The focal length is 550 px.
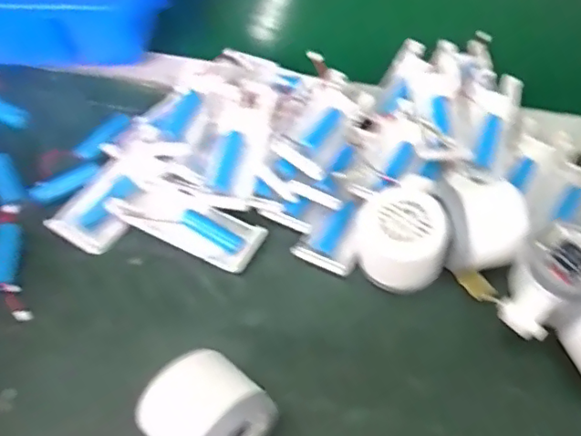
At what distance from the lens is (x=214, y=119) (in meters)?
0.444

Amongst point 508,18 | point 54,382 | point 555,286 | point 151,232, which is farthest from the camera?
point 508,18

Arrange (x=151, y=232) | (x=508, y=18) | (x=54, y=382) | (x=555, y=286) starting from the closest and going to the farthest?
1. (x=555, y=286)
2. (x=54, y=382)
3. (x=151, y=232)
4. (x=508, y=18)

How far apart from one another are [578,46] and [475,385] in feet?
3.921

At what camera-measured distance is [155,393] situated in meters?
0.312

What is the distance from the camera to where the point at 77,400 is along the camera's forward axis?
373 millimetres

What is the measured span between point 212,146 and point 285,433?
212mm

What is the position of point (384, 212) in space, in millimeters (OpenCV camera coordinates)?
(65, -3, 370)

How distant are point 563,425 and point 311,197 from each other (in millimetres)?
230

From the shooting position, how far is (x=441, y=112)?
445mm

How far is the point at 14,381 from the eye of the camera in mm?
374

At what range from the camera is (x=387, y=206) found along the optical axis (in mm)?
372

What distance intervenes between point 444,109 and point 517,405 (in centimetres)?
23.9

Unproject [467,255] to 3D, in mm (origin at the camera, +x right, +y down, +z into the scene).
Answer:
(123, 26, 365)

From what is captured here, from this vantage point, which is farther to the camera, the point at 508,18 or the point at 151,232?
the point at 508,18

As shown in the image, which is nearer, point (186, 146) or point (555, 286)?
point (555, 286)

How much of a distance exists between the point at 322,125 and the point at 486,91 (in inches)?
5.84

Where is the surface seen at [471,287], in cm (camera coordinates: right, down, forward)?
(12.9, 4.9, 37.4)

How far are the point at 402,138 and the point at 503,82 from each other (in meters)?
0.104

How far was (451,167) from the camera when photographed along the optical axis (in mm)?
416

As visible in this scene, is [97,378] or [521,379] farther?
[97,378]

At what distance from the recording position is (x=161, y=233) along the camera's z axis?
16.41 inches

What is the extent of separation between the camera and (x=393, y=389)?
0.345 metres
